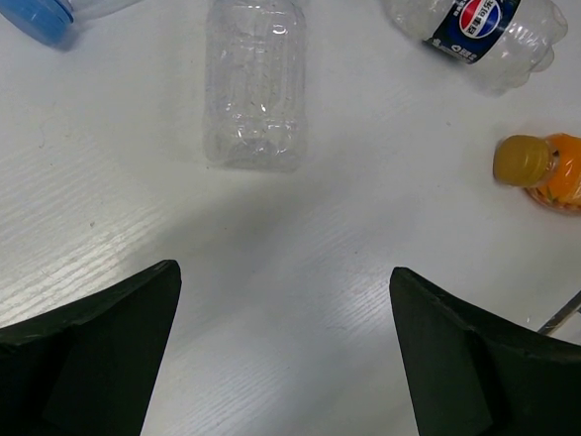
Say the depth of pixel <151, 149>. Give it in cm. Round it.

around 25cm

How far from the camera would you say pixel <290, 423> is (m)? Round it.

around 0.26m

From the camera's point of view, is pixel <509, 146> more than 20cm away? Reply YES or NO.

YES

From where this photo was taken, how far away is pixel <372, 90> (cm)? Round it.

around 30cm

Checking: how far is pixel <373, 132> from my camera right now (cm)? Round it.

around 29cm

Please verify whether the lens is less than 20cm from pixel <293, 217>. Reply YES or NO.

NO

